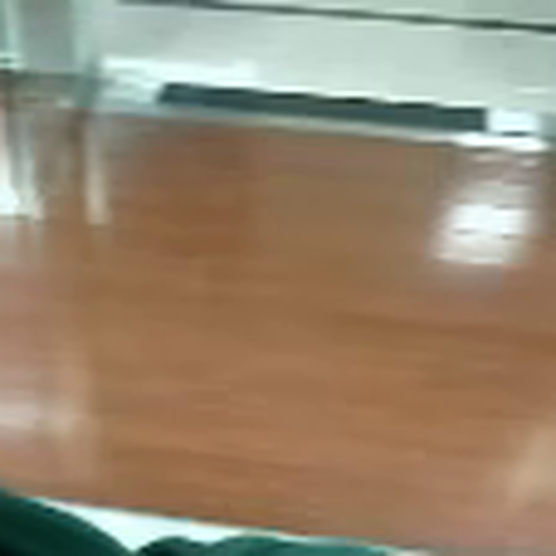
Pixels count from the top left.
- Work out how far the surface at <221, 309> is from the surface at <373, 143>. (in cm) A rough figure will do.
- Estimated: 39 cm.
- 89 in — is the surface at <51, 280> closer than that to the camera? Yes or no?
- yes
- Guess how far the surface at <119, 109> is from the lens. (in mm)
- Somewhere near 1440 mm.
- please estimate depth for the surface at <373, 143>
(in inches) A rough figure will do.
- About 55 in.
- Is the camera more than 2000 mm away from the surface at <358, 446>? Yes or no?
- no
